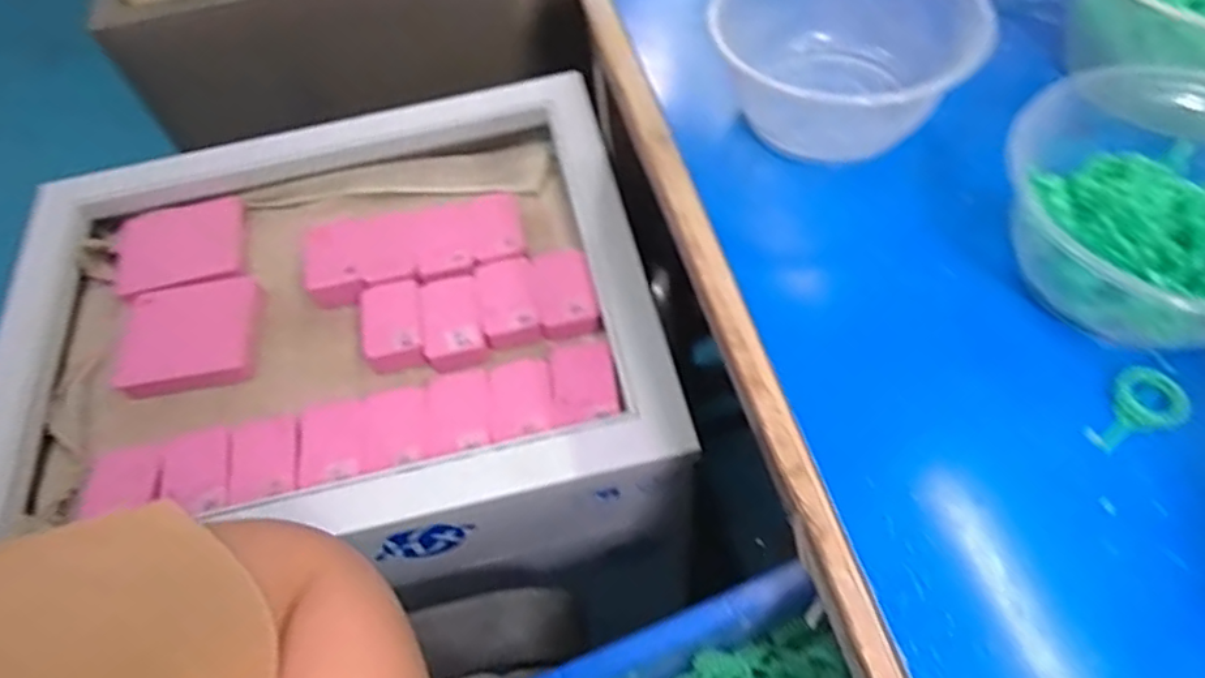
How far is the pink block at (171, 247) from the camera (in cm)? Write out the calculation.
Opposite edges: (116, 261), (243, 233)
True size ≈ 11.7 cm
Apparent size = sqrt((243 - 116)^2 + (261 - 233)^2) = 130 px
Focal length ≈ 740 px
Depth = focal length * true size / apparent size = 740 * 11.7 / 130 = 66.6 cm
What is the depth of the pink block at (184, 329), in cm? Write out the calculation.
Opposite edges: (118, 348), (254, 326)
True size ≈ 11.4 cm
Apparent size = sqrt((254 - 118)^2 + (348 - 326)^2) = 138 px
Depth = focal length * true size / apparent size = 740 * 11.4 / 138 = 61.1 cm
